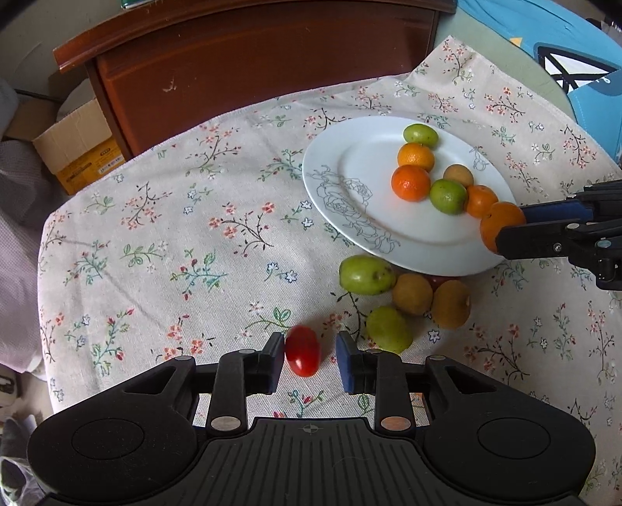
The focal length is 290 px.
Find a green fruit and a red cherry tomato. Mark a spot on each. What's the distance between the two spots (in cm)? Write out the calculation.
Green fruit: at (364, 274), depth ≈ 17.8 cm
Red cherry tomato: at (303, 350), depth ≈ 16.1 cm
Difference in the image plane ≈ 5.6 cm
Depth difference = 17.8 - 16.1 = 1.7 cm
Straight-line distance = sqrt(difference in the image plane^2 + depth difference^2) = sqrt(5.6^2 + 1.7^2) = 5.9 cm
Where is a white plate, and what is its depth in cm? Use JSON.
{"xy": [350, 162], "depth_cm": 25.4}
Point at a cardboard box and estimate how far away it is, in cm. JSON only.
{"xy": [78, 150], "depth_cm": 29.4}
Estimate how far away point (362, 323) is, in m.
0.185
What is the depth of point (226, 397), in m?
0.073
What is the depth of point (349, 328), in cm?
18.4
